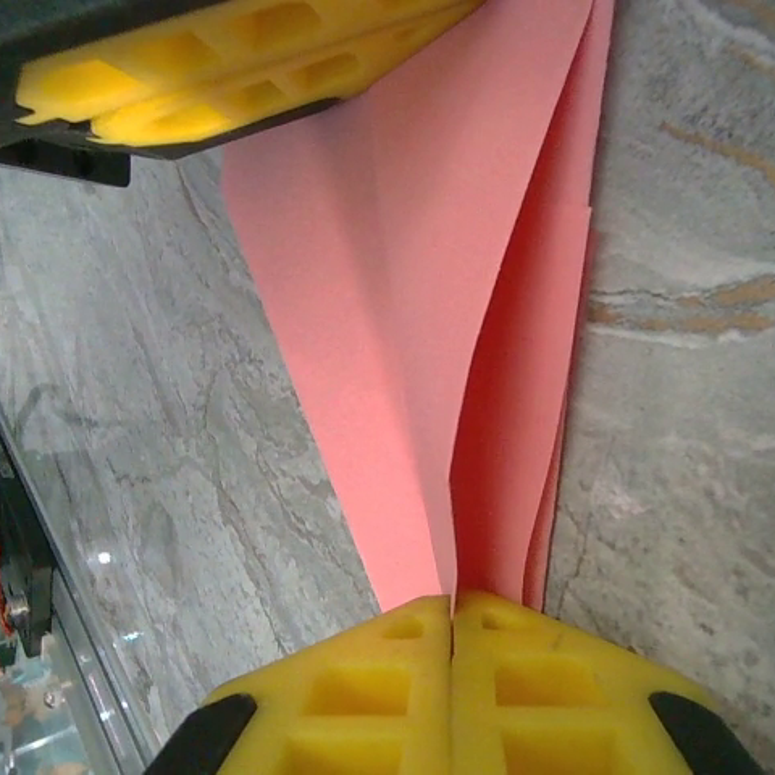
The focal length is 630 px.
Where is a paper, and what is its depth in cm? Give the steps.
Position in the image: (381, 209)
Edges: (365, 566), (422, 51)
Size in the image = √((422 - 365)² + (566 - 51)²) = 518 px
Physical size ≈ 8.6 cm
Distance from the camera = focal length · physical size / size in the image = 630 · 8.6 / 518 = 10.5 cm
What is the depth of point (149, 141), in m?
0.098
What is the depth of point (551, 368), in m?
0.082
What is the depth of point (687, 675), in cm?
7.3
